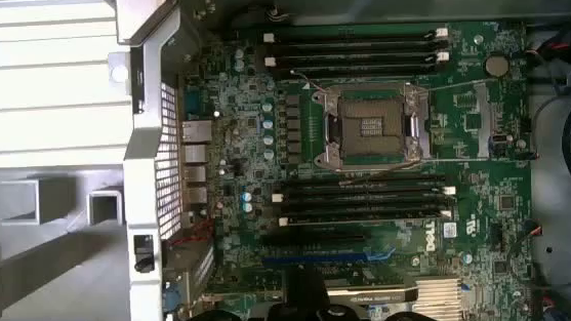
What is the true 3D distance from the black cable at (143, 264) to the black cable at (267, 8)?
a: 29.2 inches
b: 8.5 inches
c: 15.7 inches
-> b
